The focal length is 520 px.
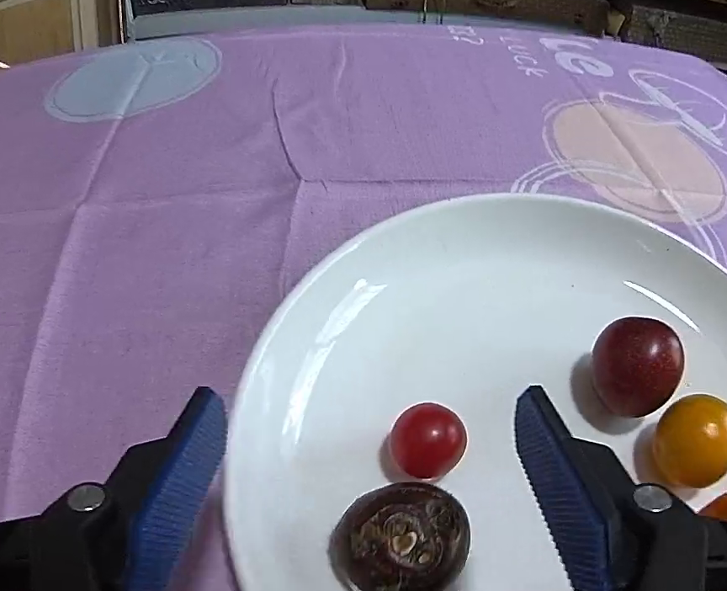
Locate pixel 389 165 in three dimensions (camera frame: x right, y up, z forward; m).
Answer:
(0.016, 0.081, 0.319)

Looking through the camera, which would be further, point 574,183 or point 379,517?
point 574,183

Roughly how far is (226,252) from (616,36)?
1262 millimetres

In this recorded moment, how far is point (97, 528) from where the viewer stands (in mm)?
69

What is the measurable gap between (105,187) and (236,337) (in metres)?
0.15

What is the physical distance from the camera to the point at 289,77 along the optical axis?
15.42 inches

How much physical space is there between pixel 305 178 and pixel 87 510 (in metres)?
0.26

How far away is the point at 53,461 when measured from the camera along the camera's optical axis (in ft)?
0.61

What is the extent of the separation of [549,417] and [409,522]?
0.230 feet

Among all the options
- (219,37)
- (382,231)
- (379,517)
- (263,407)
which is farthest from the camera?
(219,37)

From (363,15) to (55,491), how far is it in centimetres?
116.6

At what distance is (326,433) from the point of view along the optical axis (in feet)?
0.62

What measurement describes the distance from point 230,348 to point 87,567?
17.1 cm

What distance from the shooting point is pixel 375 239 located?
0.22 meters

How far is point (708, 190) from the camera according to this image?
0.33 m

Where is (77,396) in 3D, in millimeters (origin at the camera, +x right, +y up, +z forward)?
(-128, -47, 206)

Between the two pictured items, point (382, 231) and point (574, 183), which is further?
point (574, 183)

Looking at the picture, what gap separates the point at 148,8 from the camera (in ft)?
3.36

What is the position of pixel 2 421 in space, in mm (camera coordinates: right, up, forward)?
(-166, -61, 193)

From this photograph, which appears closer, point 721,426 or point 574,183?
point 721,426

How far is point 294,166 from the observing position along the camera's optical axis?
1.027 feet

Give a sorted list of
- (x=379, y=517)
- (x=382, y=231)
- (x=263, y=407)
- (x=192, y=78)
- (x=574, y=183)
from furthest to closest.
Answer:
(x=192, y=78), (x=574, y=183), (x=382, y=231), (x=263, y=407), (x=379, y=517)

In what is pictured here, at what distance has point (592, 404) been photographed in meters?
0.21
